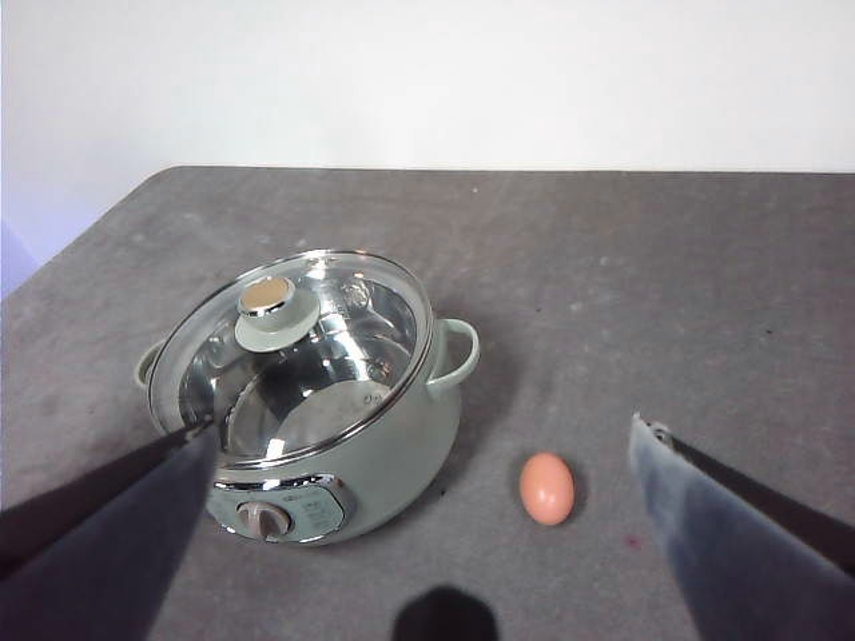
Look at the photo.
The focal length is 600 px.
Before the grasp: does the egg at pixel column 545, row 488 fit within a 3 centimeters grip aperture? No.
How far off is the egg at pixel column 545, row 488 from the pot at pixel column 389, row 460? 12.4 centimeters
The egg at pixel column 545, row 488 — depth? I'd say 46.8 centimeters.
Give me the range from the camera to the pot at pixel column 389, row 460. Its depth is about 44.9 centimeters.
